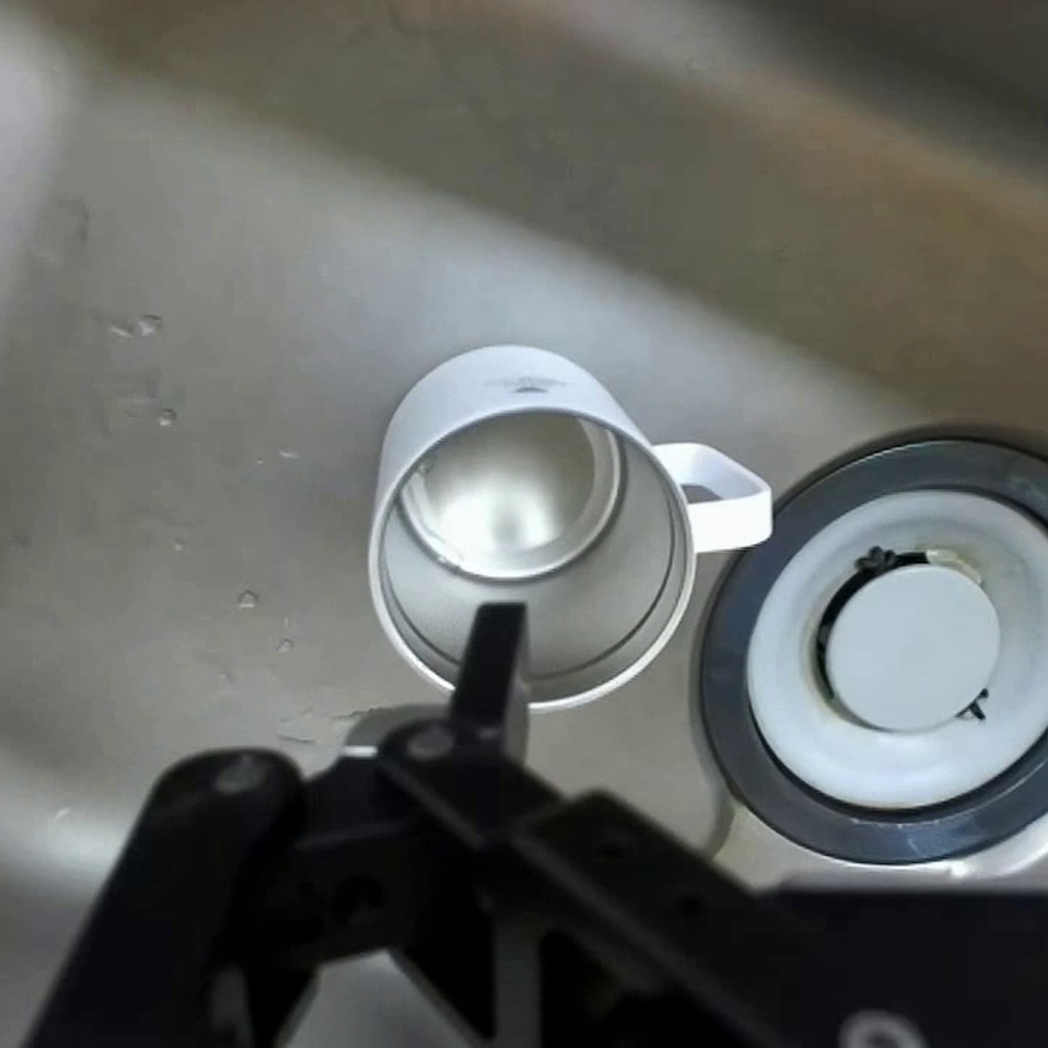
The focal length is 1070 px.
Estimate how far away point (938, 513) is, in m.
0.423
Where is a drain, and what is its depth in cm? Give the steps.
Location: (914, 648)
Opposite edges: (851, 859), (976, 439)
Apparent size = sqrt((976 - 851)^2 + (859 - 439)^2) = 438 px
Real size ≈ 18.5 cm
Depth = focal length * real size / apparent size = 1070 * 18.5 / 438 = 45.2 cm
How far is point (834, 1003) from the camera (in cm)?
7.2
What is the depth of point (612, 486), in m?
0.372
